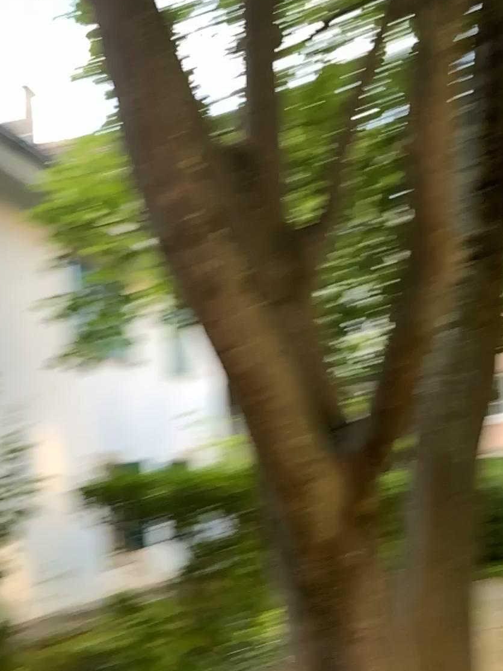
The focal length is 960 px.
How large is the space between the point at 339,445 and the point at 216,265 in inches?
28.5

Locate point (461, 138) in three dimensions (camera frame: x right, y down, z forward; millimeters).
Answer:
(537, -505, 2484)

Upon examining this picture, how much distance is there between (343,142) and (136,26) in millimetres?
1104

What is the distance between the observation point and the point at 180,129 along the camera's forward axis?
8.61ft

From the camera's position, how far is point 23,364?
4.81m

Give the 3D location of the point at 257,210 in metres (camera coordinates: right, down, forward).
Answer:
(0.02, -0.35, 2.69)

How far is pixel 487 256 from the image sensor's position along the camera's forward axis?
8.74 ft

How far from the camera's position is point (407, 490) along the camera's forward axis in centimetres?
319

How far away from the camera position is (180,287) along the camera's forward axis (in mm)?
2681

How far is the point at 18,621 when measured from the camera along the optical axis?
436cm

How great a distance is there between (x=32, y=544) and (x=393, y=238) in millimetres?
2197

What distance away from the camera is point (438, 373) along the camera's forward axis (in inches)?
114

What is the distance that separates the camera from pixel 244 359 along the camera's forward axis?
9.11 feet

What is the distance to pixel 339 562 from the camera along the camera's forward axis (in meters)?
3.37

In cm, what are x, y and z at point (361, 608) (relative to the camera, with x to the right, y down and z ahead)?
(39, 96, 344)
